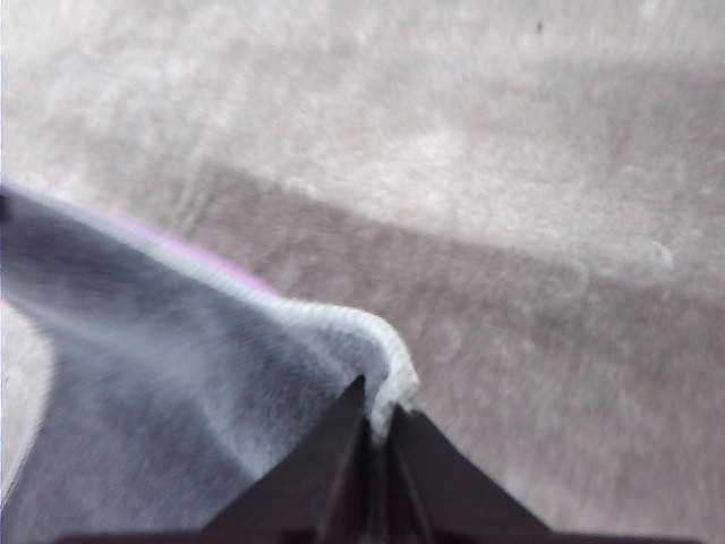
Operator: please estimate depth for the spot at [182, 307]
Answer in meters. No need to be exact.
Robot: Around 0.20 m.
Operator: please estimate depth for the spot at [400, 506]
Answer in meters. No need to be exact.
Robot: Around 0.08 m.
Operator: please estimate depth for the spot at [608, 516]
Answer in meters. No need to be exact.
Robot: Around 0.15 m.
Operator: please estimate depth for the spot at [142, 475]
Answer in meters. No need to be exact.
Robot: Around 0.24 m.
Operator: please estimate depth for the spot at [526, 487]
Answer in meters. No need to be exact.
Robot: Around 0.16 m.
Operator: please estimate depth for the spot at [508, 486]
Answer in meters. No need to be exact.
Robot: Around 0.16 m.
